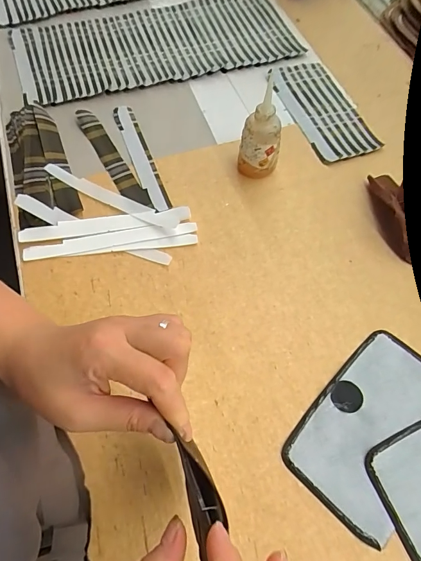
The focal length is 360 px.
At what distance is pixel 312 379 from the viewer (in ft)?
1.518

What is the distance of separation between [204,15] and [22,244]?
63.5 cm

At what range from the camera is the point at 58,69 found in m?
0.716

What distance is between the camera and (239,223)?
0.567 m

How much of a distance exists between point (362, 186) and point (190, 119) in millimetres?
326

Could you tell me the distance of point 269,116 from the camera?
0.516 metres

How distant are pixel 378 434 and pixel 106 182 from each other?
1.769 feet

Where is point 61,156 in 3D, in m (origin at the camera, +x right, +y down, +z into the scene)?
(-0.255, -0.212, 0.614)

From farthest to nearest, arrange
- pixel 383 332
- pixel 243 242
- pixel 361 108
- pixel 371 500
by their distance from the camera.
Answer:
pixel 361 108 > pixel 243 242 > pixel 383 332 > pixel 371 500

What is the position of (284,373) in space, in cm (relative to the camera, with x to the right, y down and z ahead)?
(9.6, 12.1, 46.7)

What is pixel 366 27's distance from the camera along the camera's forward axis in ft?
2.460

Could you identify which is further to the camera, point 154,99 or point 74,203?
point 154,99

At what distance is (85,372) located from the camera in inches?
7.49

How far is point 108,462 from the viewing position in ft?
1.379

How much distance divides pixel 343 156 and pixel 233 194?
202mm

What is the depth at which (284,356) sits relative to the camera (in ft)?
1.566

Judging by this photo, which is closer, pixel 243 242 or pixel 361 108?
pixel 243 242

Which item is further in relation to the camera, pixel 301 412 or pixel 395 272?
pixel 395 272

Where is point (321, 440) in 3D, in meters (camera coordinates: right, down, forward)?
(0.132, 0.190, 0.429)

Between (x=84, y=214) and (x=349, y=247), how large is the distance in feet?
1.363

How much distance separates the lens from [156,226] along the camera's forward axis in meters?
0.557

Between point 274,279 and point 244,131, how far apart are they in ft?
0.756

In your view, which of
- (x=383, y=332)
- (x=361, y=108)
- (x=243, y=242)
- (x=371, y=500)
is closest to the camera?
(x=371, y=500)
